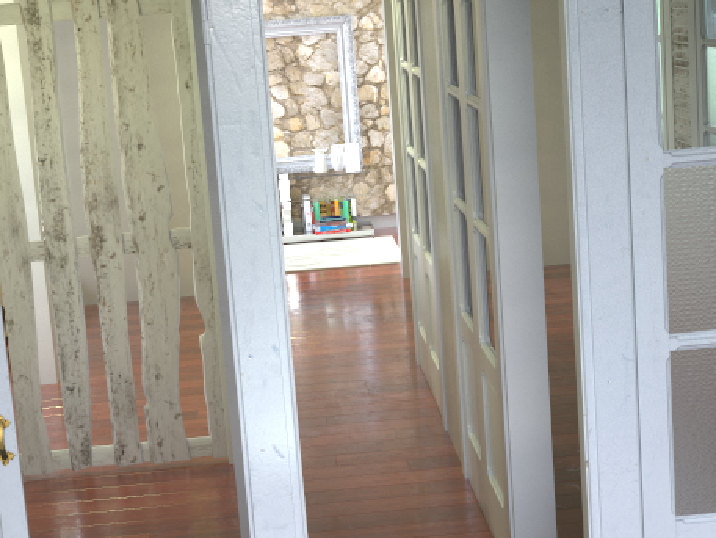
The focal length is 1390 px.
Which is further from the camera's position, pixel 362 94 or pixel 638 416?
pixel 362 94

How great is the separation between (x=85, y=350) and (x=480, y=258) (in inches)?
79.1

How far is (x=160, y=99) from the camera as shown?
9359 mm

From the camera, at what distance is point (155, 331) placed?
19.9ft

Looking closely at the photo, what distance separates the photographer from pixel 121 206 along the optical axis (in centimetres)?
949

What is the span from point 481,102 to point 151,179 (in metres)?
2.00

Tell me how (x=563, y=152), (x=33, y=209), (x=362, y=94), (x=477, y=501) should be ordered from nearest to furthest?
(x=477, y=501), (x=33, y=209), (x=563, y=152), (x=362, y=94)

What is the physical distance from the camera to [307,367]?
7617mm

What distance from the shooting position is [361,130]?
1154 centimetres

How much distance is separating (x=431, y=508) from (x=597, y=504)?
7.28ft

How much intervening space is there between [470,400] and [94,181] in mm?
1855

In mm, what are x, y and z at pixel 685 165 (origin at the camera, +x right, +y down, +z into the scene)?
(749, -237, 3175)

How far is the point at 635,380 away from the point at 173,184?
6.54 metres

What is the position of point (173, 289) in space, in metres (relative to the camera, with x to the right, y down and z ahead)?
(-0.81, 0.09, 6.04)

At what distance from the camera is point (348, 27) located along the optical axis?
11305 mm

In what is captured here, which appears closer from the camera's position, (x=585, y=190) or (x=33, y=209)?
(x=585, y=190)

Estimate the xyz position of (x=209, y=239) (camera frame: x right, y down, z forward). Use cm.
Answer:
(-64, -13, 596)

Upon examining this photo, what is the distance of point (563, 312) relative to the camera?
27.6 ft

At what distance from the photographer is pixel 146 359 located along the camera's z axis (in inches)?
240

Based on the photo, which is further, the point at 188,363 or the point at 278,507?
the point at 188,363

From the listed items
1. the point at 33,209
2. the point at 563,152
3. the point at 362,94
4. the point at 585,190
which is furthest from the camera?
the point at 362,94

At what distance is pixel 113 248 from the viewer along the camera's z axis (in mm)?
5985

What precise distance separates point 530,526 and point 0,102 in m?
2.87
